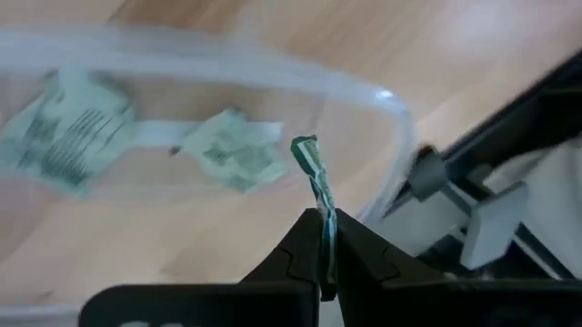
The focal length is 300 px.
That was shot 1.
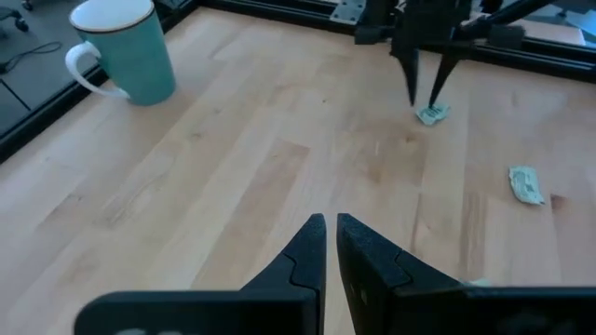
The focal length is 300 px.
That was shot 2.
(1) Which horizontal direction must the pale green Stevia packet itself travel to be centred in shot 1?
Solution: right
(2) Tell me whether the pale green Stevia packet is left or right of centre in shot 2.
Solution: right
